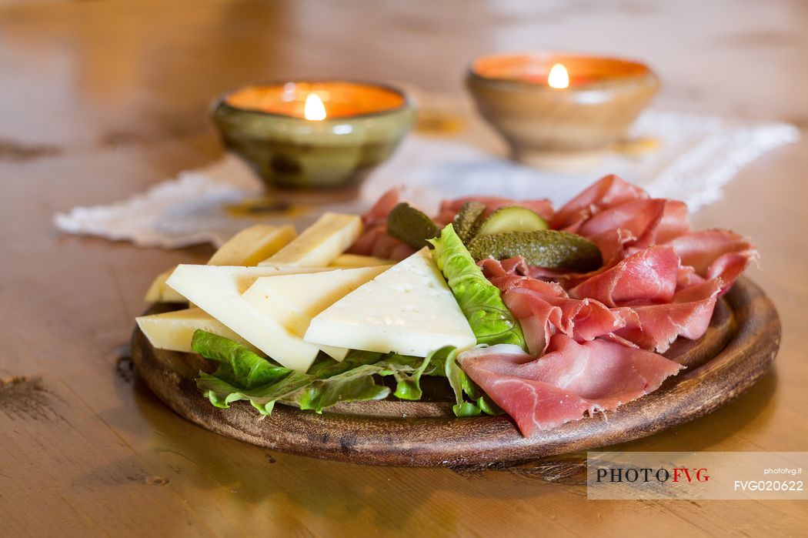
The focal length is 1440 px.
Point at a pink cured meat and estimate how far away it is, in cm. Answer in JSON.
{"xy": [564, 379], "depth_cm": 57.4}
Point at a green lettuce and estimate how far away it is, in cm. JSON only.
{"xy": [310, 384], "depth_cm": 57.0}
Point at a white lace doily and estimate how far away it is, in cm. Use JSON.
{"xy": [445, 176], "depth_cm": 93.7}
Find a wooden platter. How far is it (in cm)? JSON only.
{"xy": [481, 437], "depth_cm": 56.1}
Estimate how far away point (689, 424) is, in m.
0.593
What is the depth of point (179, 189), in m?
0.912
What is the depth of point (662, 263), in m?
0.618
